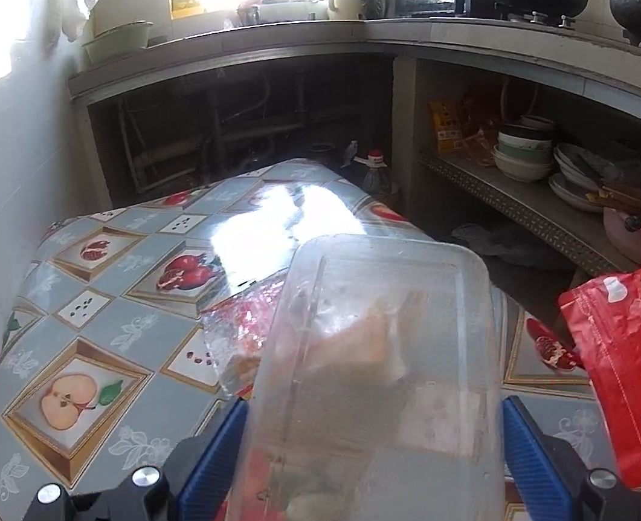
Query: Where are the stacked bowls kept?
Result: They are on a shelf under the counter.
Query: Report the depth value at the fruit-patterned table near (86,325). In m, please.
Result: 0.368 m.
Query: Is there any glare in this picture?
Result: Yes, bright glare on the tabletop
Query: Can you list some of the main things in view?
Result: Patterned table, clear plastic container, red bag, stacked bowls, counter
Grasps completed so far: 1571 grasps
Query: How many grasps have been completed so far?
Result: So far, 1571 grasps have been completed.
